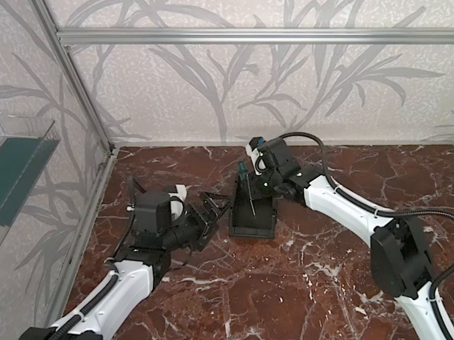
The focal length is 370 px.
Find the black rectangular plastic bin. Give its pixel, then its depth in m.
(264, 231), 0.980 m
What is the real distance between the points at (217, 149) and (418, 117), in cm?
66.1
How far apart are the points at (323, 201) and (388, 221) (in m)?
0.13
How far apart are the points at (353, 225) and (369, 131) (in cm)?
66.0
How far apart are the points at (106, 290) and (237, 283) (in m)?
0.44
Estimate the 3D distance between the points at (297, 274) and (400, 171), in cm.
48.5
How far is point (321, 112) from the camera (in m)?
1.19
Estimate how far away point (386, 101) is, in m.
1.16
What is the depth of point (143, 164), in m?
1.19
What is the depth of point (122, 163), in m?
1.19
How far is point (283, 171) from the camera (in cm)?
80.0
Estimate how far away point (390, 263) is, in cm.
59.1
